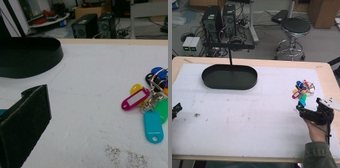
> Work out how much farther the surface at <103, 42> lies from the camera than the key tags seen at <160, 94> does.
261 mm
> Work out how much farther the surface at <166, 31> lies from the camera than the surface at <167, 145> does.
1732 mm
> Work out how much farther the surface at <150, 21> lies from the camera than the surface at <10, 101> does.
2041 mm
